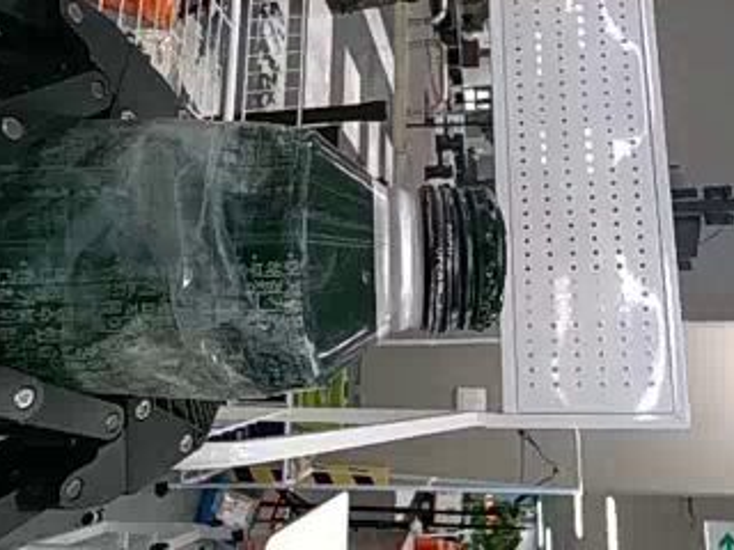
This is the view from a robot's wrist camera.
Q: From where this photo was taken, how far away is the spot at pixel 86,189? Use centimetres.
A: 9.6 cm
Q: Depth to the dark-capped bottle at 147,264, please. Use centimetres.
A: 9.3 cm
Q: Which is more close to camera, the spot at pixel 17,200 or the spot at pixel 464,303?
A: The spot at pixel 17,200
